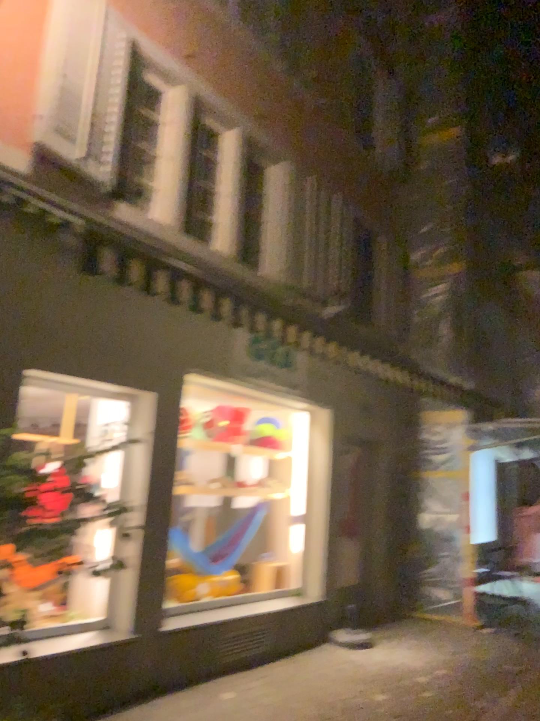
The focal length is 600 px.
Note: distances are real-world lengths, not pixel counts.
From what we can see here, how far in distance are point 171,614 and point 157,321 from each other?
2.18m

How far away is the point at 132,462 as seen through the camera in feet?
14.9

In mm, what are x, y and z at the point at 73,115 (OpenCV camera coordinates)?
(-1342, -1624, 4145)

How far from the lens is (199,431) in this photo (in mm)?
4844

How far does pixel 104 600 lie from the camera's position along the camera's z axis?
167 inches

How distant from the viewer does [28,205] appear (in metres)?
3.96

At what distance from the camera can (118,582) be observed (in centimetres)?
422

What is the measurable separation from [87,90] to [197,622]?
3.91 m

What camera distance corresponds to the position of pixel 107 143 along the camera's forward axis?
13.8 feet

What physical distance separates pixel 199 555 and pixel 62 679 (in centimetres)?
131

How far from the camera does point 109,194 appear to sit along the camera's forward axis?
437 cm

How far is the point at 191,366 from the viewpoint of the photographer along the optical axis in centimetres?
480

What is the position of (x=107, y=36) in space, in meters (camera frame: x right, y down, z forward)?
(-1.10, -2.14, 4.10)

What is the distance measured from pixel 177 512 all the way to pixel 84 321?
1610mm

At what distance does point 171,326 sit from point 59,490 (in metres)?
2.20

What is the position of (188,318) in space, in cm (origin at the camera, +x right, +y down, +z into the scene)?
(-63, -27, 473)

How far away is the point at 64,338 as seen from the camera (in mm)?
4172
